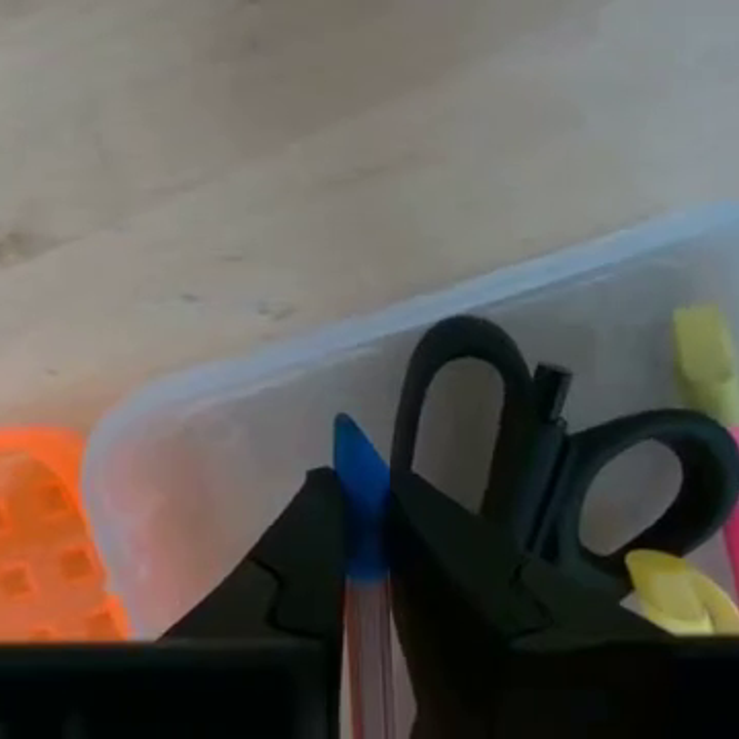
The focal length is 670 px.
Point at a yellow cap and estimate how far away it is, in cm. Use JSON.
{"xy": [705, 341], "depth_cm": 12.6}
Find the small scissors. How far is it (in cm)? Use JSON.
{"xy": [549, 460], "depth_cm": 12.3}
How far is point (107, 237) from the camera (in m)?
0.148
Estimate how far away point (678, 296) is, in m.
0.128
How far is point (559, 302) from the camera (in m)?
0.133
